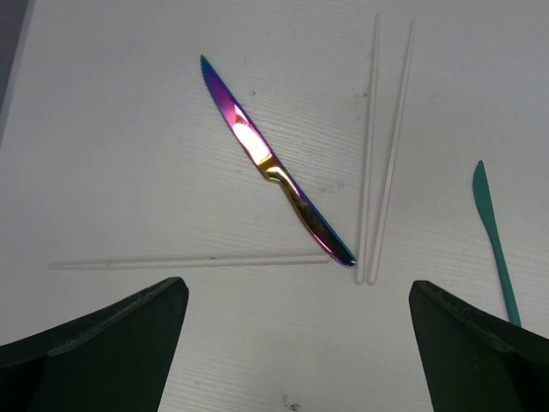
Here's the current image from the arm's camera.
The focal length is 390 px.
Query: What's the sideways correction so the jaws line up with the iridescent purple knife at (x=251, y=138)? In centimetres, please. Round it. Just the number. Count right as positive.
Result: -5
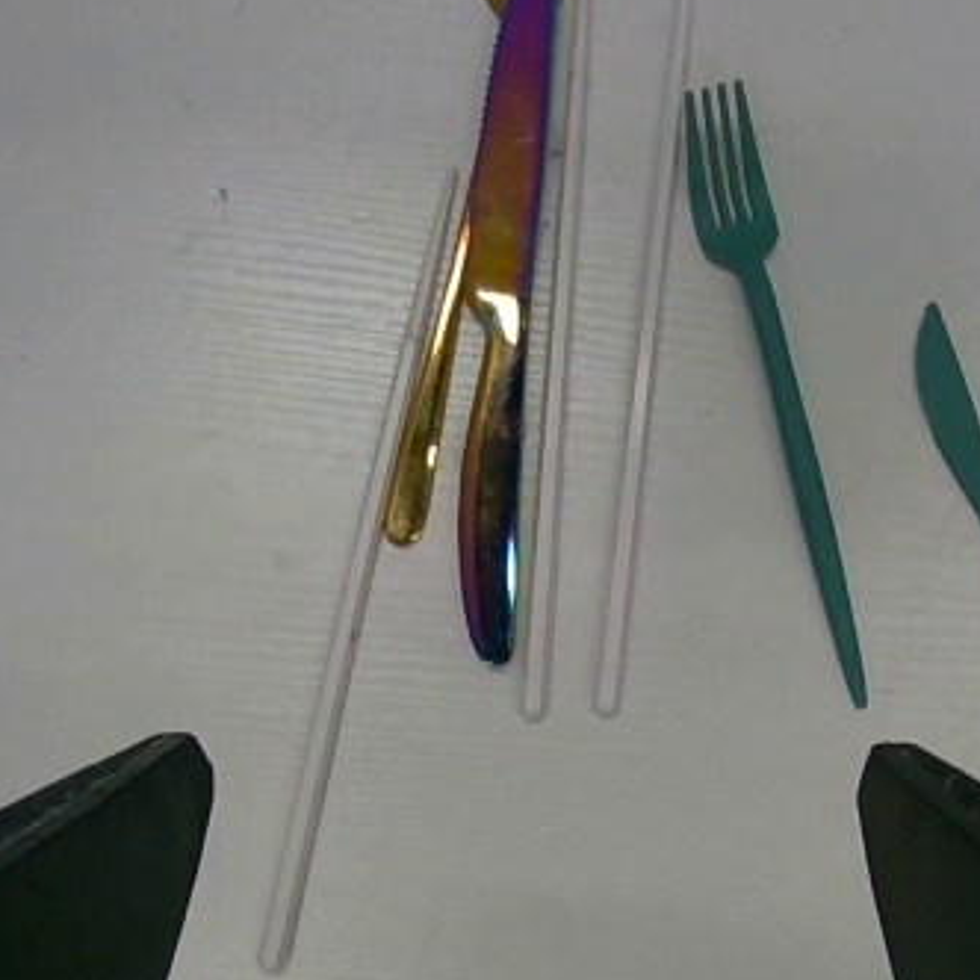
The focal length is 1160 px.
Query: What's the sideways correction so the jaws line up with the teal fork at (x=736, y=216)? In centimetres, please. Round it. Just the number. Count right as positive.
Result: +5
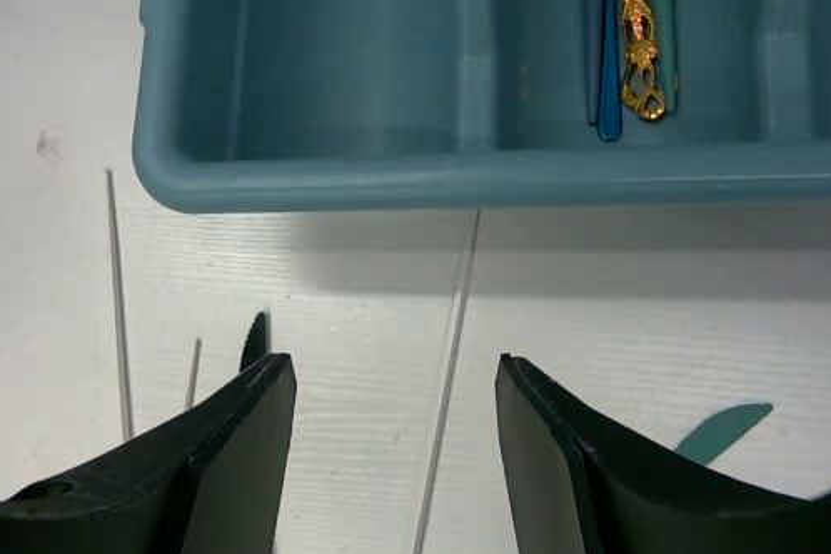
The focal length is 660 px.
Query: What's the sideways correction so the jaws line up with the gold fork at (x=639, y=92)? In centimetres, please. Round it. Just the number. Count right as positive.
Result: +11
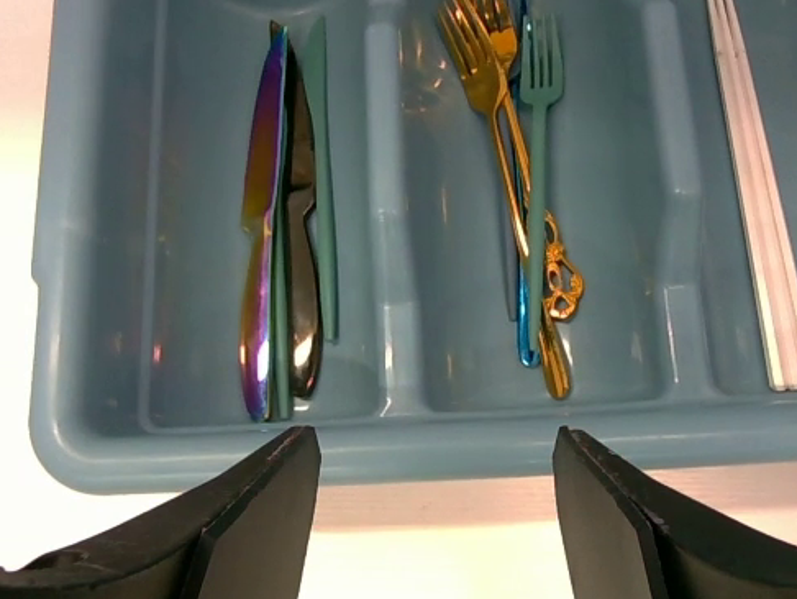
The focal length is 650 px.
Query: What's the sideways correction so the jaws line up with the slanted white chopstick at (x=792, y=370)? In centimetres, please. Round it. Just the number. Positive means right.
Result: +17
